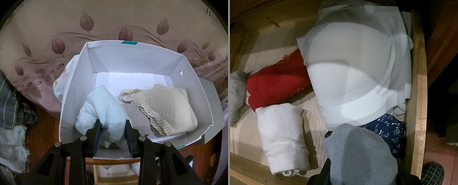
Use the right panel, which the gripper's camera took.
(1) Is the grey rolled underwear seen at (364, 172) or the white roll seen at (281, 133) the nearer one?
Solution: grey rolled underwear
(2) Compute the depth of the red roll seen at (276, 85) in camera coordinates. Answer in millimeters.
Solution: 180
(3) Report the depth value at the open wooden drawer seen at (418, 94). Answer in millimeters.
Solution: 122
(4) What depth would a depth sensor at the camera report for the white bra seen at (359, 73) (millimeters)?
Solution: 146
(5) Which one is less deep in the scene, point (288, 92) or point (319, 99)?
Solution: point (319, 99)
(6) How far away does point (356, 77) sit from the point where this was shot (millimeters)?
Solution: 146
